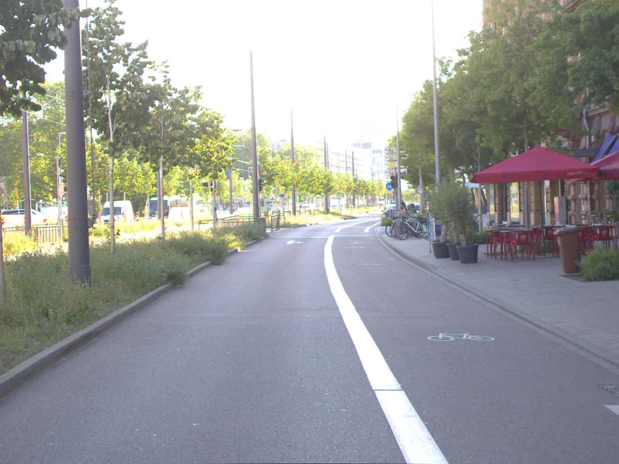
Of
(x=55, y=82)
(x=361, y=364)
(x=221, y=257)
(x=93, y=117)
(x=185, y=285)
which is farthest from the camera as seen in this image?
(x=221, y=257)

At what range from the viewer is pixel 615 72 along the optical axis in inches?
949

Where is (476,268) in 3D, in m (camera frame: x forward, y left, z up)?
(32.08, -4.04, -0.87)

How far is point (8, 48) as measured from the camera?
15.6 meters

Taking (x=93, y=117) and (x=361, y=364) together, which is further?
(x=93, y=117)

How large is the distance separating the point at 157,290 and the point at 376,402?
13.2 m

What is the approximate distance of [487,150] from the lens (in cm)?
4496

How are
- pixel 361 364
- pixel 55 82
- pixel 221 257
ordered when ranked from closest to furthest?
pixel 361 364
pixel 55 82
pixel 221 257

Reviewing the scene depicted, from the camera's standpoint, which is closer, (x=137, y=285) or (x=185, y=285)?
(x=137, y=285)

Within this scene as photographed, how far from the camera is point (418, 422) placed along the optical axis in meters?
10.1

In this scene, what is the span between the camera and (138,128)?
2639 cm

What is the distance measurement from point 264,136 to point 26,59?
54.7 metres

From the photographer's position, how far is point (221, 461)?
8353 mm

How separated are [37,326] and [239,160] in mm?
41883

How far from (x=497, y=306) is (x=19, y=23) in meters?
9.45

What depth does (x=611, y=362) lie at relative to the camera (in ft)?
45.5

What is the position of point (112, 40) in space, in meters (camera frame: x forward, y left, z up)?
(26.61, 3.97, 3.83)

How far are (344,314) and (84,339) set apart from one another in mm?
5868

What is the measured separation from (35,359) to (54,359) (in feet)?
1.03

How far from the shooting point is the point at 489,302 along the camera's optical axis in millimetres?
22680

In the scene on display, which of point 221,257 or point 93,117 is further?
point 221,257

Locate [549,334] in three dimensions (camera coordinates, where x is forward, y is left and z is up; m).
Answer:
(16.98, -3.07, -1.30)

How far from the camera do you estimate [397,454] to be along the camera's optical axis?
8582 millimetres
